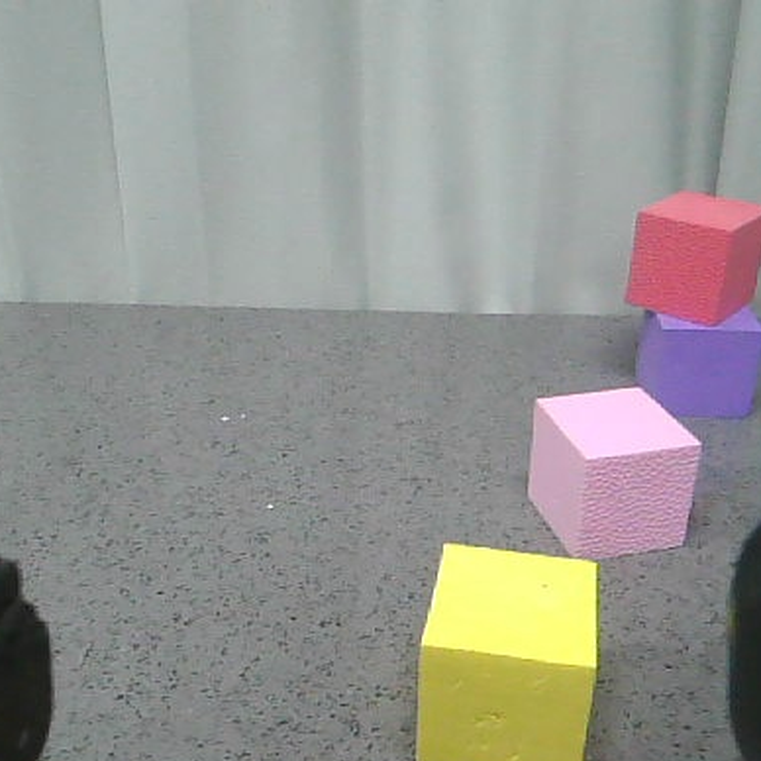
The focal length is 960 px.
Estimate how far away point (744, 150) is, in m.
0.684
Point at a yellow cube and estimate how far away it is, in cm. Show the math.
Position in the image: (510, 642)
Opposite edges: (421, 657), (594, 679)
Size in the image = √((594 − 421)² + (679 − 657)²) = 174 px
Real size ≈ 5.9 cm
Depth = focal length × real size / size in the image = 960 × 5.9 / 174 = 32.6 cm
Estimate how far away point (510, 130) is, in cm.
69.1
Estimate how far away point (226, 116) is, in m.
0.687
